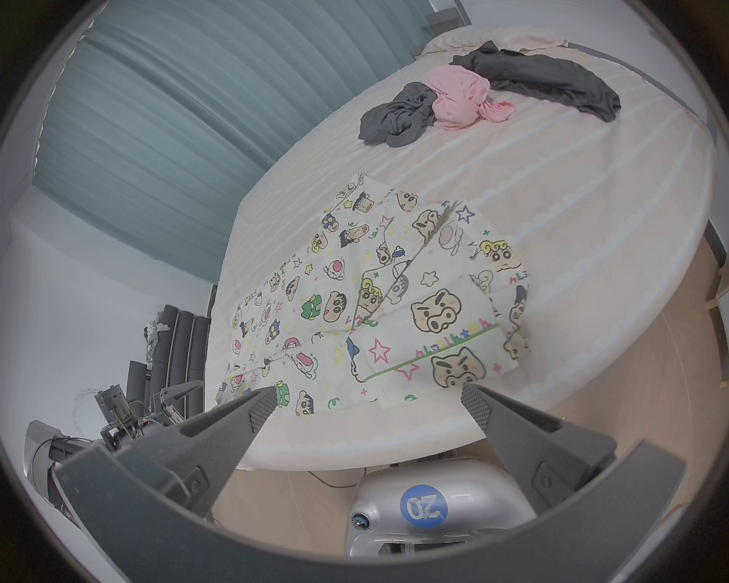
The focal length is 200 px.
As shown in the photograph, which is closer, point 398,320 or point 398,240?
point 398,320

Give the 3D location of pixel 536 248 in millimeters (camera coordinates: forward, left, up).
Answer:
(175, -196, 49)

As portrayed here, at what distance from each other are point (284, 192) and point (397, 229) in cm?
59.8

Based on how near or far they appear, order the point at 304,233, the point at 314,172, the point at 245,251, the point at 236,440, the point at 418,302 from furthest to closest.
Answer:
the point at 245,251 > the point at 314,172 > the point at 304,233 > the point at 418,302 > the point at 236,440

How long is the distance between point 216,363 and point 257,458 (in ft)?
1.160

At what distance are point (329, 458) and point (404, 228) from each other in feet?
1.122

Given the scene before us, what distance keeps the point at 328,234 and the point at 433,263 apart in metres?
0.225

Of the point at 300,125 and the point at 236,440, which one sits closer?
the point at 236,440

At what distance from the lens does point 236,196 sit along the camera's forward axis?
141.0 centimetres

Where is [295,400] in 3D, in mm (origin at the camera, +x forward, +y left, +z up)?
(267, 105, -166)

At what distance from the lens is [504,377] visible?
0.154m

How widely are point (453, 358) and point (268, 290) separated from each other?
1.393 feet

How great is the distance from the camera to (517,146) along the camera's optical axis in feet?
0.728

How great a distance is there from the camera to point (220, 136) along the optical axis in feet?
3.218

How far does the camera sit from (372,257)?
29.7 cm

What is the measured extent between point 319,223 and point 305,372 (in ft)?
1.040

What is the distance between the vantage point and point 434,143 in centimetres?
32.6

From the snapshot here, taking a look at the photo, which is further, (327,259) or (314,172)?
(314,172)

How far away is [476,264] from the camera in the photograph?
0.207 m

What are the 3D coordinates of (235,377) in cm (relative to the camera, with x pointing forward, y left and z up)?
(37.4, 29.1, -19.4)

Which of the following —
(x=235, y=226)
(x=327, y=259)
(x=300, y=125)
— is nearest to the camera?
(x=327, y=259)

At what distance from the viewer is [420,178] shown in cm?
31.1

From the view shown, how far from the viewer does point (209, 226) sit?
1.541m
